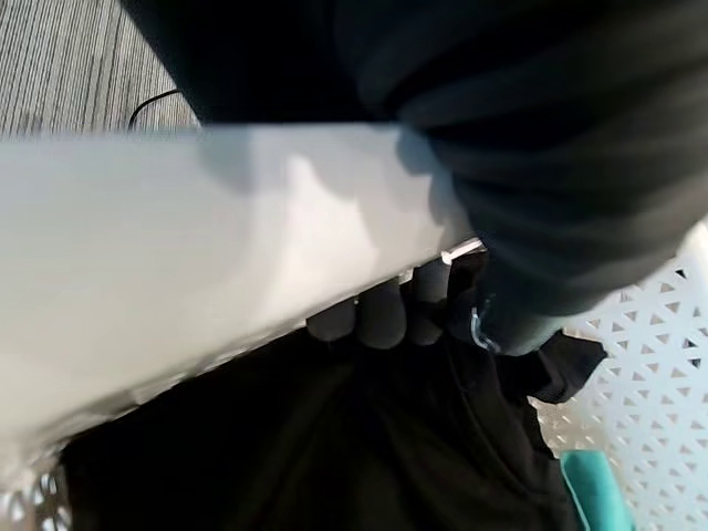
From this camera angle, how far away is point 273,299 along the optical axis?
0.068 meters

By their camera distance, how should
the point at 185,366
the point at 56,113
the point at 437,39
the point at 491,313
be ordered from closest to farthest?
the point at 437,39 → the point at 185,366 → the point at 491,313 → the point at 56,113

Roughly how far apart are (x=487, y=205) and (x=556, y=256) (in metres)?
0.015

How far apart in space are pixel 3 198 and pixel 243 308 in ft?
0.116

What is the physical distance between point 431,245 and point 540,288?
0.025m

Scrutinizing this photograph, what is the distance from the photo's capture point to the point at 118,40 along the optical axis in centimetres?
52.3

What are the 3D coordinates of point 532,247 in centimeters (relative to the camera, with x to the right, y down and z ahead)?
(3.1, -0.7, 6.3)

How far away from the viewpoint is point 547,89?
45mm

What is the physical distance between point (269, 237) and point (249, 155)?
1.4 centimetres

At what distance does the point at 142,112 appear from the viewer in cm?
53.7

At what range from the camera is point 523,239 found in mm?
63

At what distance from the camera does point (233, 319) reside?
0.215ft

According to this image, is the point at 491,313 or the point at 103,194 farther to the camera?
the point at 491,313

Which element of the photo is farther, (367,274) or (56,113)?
(56,113)

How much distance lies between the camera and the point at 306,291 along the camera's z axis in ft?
0.233

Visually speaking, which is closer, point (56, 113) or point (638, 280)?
point (638, 280)

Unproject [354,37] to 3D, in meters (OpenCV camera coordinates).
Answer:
(-0.001, -0.038, 0.053)

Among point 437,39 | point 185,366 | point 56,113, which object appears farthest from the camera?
point 56,113

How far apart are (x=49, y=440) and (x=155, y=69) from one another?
666 mm

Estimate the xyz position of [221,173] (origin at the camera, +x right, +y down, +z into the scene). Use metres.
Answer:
(-0.022, -0.018, 0.054)

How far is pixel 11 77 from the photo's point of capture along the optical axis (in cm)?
44.9

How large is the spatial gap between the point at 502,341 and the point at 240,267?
0.227ft

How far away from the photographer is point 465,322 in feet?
0.369
